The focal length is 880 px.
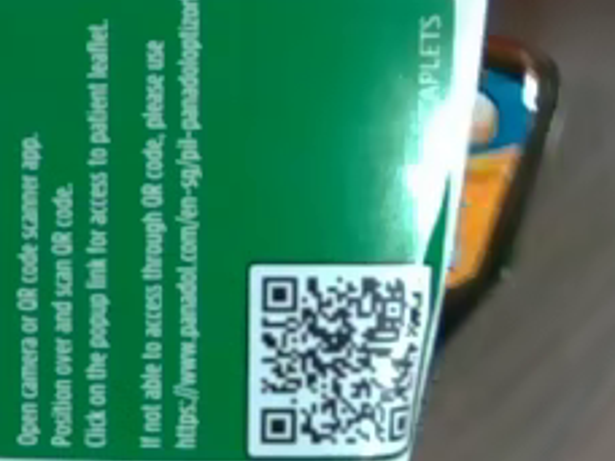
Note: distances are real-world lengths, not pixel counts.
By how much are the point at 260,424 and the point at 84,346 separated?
0.01 meters

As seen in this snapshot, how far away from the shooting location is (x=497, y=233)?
8.81 inches

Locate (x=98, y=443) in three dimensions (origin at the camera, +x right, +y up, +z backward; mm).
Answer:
(-15, -15, -61)

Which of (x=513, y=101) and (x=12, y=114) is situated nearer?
(x=12, y=114)

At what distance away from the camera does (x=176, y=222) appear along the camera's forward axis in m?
0.06

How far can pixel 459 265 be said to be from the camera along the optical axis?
217 mm

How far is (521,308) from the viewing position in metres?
0.25

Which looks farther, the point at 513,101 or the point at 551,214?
the point at 551,214

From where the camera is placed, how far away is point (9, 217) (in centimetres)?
5.9

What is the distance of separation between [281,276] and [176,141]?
12 mm

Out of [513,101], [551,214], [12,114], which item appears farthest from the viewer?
[551,214]

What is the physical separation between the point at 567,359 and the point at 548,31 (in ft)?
0.30

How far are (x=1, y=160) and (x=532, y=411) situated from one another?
0.706 ft

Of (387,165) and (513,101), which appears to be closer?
(387,165)

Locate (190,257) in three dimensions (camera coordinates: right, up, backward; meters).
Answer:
(-0.008, -0.002, -0.061)

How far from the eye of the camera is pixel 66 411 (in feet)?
0.20

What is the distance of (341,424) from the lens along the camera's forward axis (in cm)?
6.4

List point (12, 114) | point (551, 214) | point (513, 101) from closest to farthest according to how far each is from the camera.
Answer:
point (12, 114) → point (513, 101) → point (551, 214)

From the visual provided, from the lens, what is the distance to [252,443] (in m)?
0.06

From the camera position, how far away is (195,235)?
0.199ft

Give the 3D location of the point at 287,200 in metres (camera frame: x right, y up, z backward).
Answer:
(-0.002, 0.002, -0.061)
